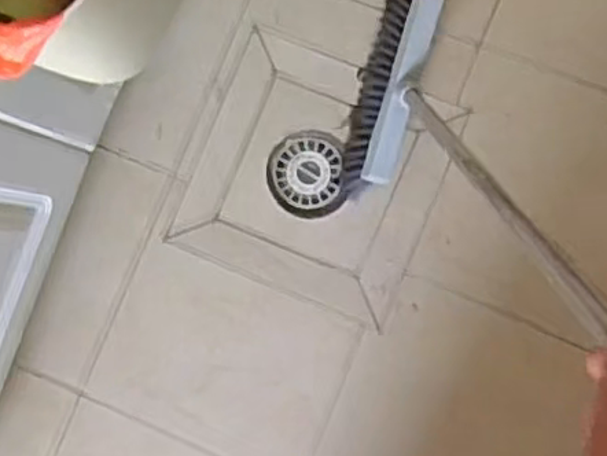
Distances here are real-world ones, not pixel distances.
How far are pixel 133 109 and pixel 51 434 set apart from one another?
1.360 ft

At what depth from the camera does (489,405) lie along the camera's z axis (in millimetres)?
984

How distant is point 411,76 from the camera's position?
36.40 inches

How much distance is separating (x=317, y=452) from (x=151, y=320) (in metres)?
0.259

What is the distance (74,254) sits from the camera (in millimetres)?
1040

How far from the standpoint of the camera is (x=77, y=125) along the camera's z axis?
34.88 inches

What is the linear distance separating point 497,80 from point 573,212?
0.596 feet

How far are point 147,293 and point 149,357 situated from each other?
0.261 ft

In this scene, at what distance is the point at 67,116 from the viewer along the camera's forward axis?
863 mm

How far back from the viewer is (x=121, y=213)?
1041 mm

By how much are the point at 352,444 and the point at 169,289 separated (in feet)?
0.957

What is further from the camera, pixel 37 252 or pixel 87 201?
pixel 87 201

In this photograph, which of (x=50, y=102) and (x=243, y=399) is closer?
(x=50, y=102)

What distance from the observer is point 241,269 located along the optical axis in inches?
41.10

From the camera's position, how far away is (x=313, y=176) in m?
1.039

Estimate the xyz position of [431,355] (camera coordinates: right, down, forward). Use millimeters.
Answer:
(154, 151, 1006)

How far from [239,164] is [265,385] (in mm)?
275

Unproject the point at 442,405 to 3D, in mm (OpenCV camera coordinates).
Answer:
(165, 210, 997)

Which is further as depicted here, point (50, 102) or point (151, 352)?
point (151, 352)

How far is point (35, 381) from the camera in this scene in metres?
1.039

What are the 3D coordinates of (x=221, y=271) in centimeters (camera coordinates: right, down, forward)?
(-10.2, 5.4, 104.5)

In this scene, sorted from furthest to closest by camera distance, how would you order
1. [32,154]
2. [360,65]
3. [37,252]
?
[360,65]
[37,252]
[32,154]

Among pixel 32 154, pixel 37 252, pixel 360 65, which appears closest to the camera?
pixel 32 154
